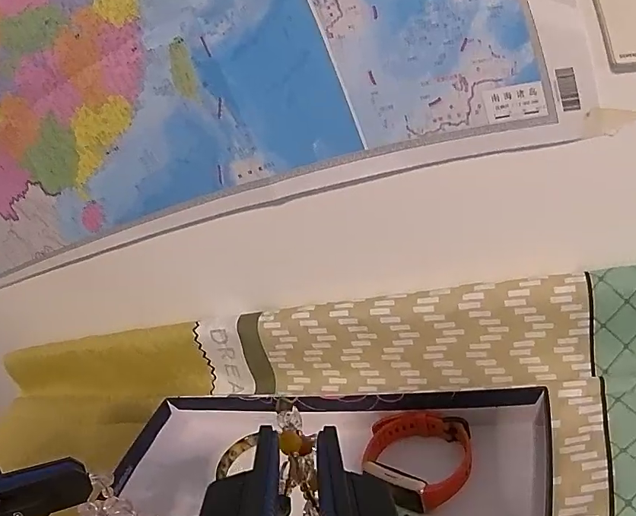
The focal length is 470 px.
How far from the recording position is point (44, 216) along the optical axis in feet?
1.474

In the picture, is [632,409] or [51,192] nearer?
[632,409]

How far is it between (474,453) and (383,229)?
17.3cm

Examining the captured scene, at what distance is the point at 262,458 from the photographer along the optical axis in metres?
0.100

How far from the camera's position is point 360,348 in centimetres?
37.3

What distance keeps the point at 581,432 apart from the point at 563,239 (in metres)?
0.136

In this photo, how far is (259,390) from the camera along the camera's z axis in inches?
16.80

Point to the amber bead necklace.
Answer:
(294,453)

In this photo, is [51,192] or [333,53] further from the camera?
[51,192]

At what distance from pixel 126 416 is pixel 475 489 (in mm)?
346

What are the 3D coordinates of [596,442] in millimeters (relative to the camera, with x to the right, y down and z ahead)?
(164, 100, 221)

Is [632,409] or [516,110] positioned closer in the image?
[632,409]

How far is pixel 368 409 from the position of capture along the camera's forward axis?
29.6 cm

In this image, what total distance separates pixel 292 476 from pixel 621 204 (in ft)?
0.946

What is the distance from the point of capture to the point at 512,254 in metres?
0.320

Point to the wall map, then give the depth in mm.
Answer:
[169, 41], 313 mm

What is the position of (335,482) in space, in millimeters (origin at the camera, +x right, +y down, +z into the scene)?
(4, 47, 91)

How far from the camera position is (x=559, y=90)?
0.844ft

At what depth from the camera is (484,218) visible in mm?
317
